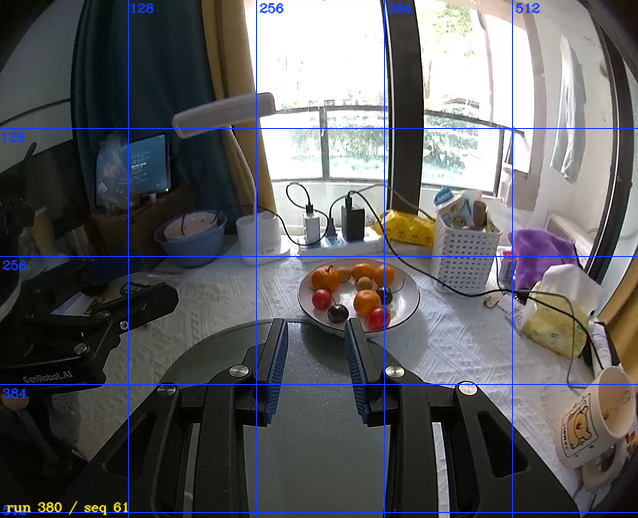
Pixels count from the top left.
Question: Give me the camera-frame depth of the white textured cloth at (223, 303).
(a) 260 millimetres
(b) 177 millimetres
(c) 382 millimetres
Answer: (c)

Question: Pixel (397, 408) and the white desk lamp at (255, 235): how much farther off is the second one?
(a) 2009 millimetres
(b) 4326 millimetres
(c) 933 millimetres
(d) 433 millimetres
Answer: (d)

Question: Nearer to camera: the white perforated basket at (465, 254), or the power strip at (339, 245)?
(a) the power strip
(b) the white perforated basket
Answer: (b)

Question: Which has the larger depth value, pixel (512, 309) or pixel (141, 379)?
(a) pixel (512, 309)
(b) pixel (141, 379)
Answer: (a)

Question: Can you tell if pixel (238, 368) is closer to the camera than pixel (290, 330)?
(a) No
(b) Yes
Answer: (b)

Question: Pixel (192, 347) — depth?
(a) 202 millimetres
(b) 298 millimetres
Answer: (b)

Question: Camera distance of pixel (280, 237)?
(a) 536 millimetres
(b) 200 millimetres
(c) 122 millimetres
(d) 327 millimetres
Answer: (a)

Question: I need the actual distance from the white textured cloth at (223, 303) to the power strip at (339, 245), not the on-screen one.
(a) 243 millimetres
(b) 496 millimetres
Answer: (a)

